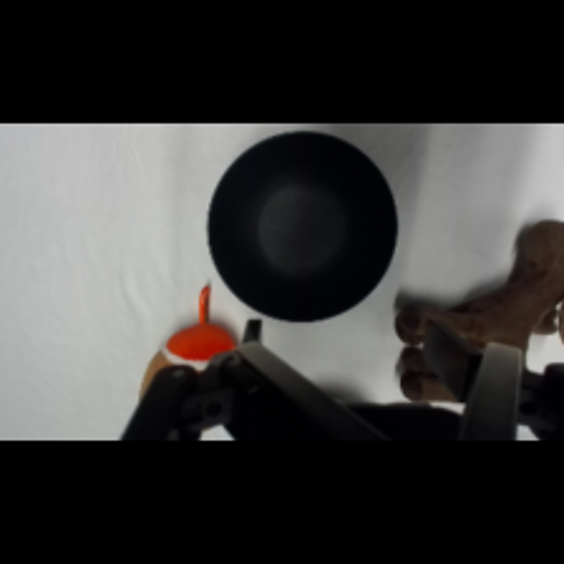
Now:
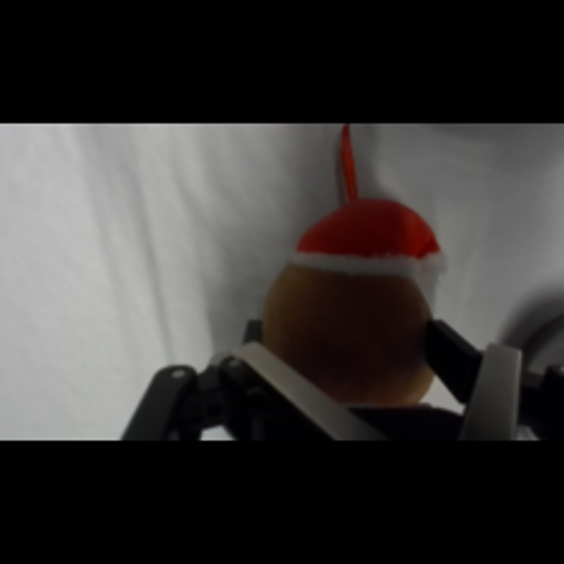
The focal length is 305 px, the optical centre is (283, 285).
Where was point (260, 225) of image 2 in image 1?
[162, 317]
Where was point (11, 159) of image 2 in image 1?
[36, 257]
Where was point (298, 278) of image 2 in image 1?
[155, 361]
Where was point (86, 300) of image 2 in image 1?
[62, 336]
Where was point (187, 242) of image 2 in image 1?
[122, 318]
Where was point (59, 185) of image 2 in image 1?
[59, 275]
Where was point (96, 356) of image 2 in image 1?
[61, 366]
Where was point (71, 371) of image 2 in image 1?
[45, 372]
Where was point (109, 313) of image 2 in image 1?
[73, 345]
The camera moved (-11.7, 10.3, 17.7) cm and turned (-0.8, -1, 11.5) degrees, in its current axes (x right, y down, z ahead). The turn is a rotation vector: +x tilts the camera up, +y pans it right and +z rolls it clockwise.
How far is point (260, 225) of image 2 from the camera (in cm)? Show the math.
Match in image 1: (162, 317)
Lens distortion: small
Without the rotation = (162, 317) rotated by (0.8, 1, -11.5) degrees = (177, 335)
Disparity in y = 335 - 225 = 110 px
Pixels from centre = 335 - 285 = 50 px
Depth = (focal length · move down - pixels from centre · move ahead) / disparity = (305 · 10.3 - 50 · 17.7) / 110 = (3141.5 - 885) / 110 = 2256.5 / 110 = 20.5 cm
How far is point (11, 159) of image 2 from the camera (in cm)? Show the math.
Match in image 1: (36, 257)
Lens distortion: small
Without the rotation = (36, 257) rotated by (0.8, 1, -11.5) degrees = (44, 302)
Disparity in y = 302 - 159 = 143 px
Pixels from centre = 302 - 285 = 17 px
Depth = (focal length · move down - pixels from centre · move ahead) / disparity = (305 · 10.3 - 17 · 17.7) / 143 = (3141.5 - 300.9) / 143 = 2840.6 / 143 = 19.9 cm
